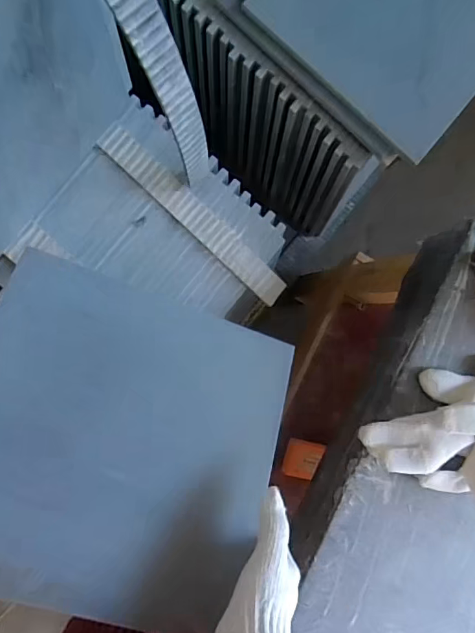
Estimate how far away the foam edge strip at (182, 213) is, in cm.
60.0
